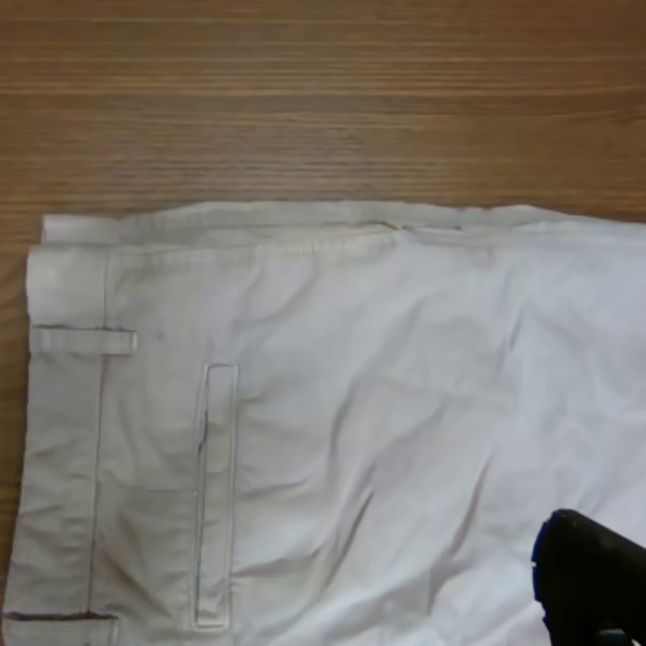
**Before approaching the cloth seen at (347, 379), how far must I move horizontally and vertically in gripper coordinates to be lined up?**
right 48mm, then down 107mm

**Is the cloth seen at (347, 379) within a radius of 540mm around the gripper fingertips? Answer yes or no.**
yes

